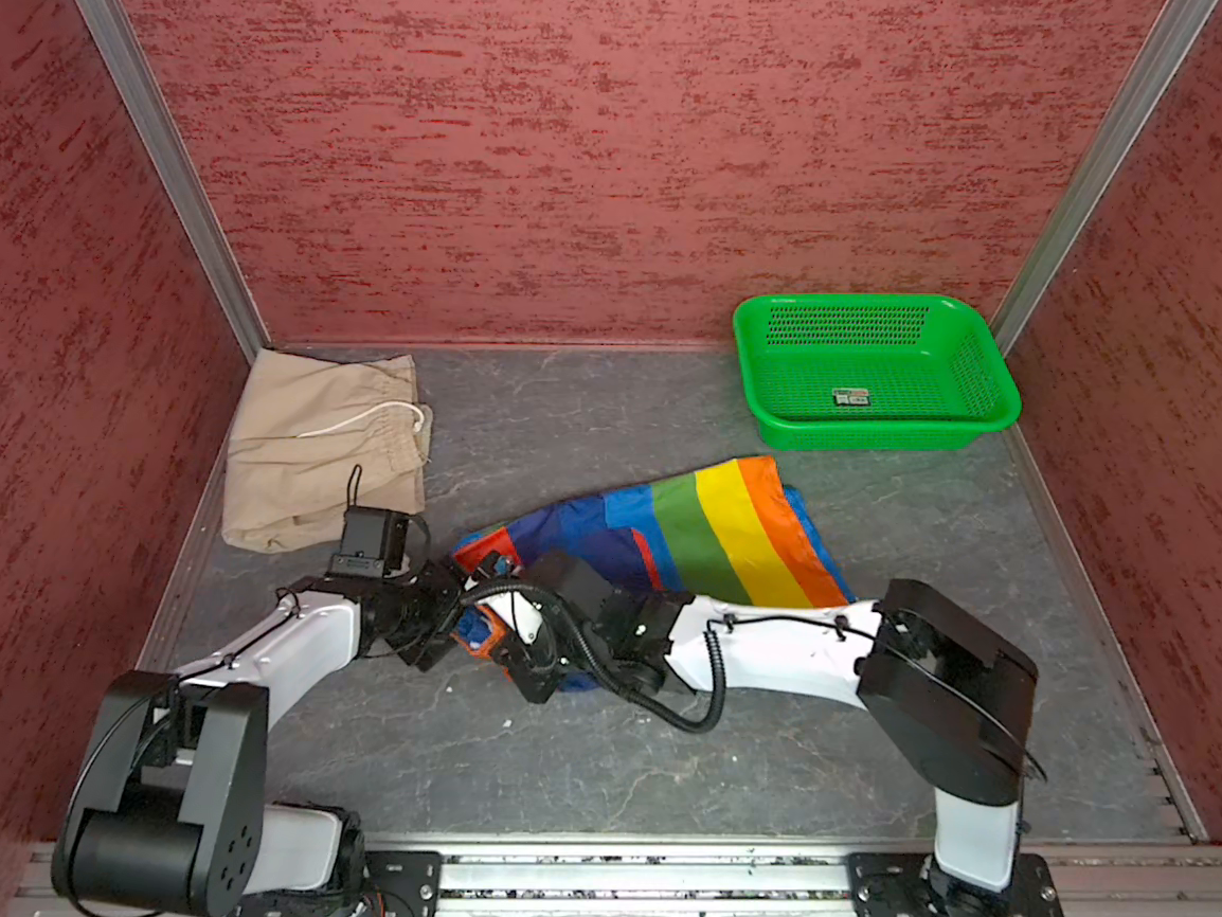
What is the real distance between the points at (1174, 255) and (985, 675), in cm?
68.0
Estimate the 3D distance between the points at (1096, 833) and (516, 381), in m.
0.906
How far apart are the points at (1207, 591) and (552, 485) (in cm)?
77.6
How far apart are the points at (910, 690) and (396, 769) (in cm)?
58.4
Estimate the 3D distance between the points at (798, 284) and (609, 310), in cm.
29.4
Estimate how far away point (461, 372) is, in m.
1.214
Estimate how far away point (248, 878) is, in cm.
46.3
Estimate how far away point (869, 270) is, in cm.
115.7
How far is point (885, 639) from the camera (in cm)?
51.6
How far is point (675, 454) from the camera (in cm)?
111.3
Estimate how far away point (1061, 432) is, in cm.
111.5
